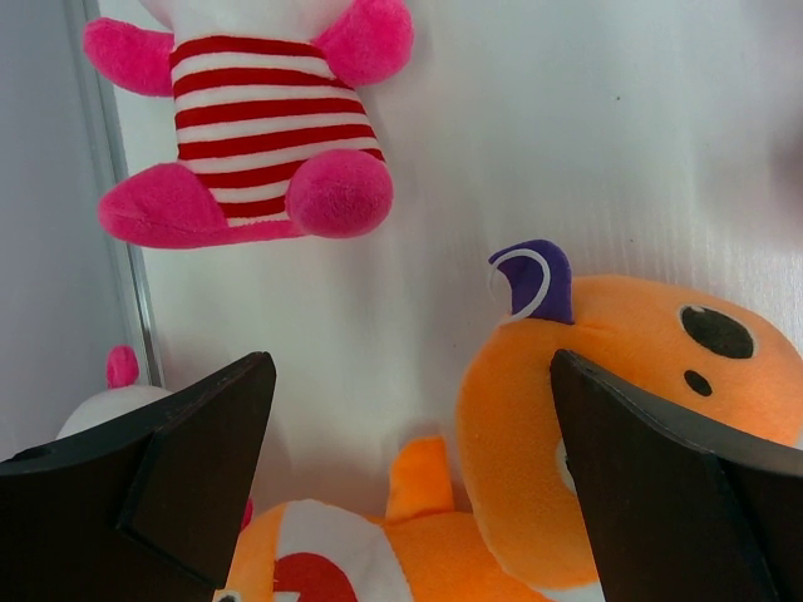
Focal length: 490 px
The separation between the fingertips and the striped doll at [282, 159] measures 9.9 cm.
